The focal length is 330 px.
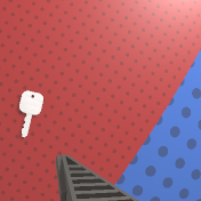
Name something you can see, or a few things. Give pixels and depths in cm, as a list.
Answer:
- key [30, 107]: 39.5 cm

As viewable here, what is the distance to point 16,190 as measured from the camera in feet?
1.279

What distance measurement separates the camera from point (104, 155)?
16.13 inches

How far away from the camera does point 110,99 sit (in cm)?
41.5

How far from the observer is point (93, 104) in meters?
0.411

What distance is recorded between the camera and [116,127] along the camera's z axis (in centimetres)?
41.4

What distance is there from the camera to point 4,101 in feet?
1.290

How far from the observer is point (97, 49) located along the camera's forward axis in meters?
0.416
